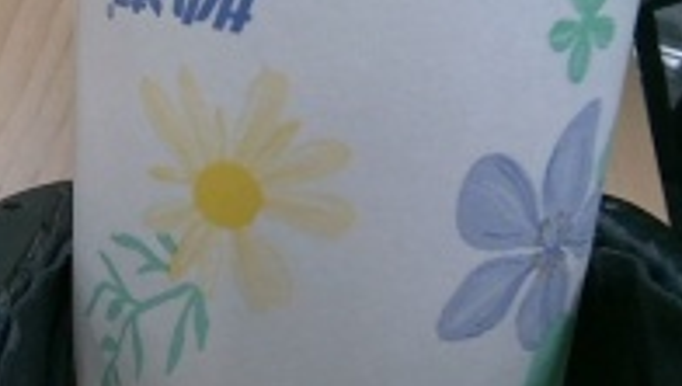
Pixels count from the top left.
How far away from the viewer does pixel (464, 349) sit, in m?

It's 0.07 m away.

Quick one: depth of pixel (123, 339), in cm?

Somewhere near 8 cm.

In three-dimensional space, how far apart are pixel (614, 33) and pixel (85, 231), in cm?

approx 5 cm

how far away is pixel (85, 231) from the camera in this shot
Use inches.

That's 3 in.

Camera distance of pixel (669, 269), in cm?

Around 8 cm.

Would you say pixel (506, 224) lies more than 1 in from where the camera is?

yes

